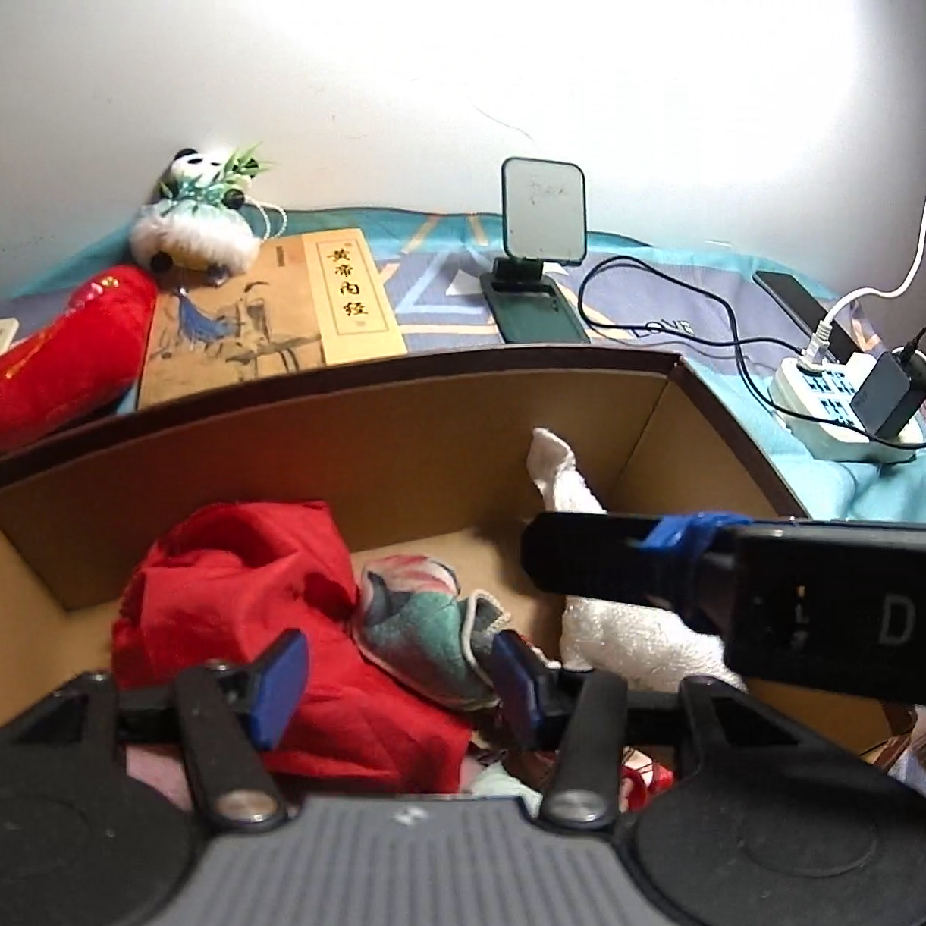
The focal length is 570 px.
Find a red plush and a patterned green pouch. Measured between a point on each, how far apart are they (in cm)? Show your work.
Red plush: pixel (57, 365), depth ≈ 29.9 cm
Patterned green pouch: pixel (421, 623), depth ≈ 19.9 cm
Difference across the image ≈ 26.4 cm
Depth difference = 29.9 - 19.9 = 10.0 cm
Total distance = √(difference across the image² + depth difference²) = √(26.4² + 10.0²) = 28.2 cm
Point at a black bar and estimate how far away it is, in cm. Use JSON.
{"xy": [777, 592], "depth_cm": 6.0}
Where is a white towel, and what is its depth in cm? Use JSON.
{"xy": [626, 630], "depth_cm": 22.5}
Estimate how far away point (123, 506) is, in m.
0.210
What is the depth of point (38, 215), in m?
0.374
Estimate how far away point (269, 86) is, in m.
0.349
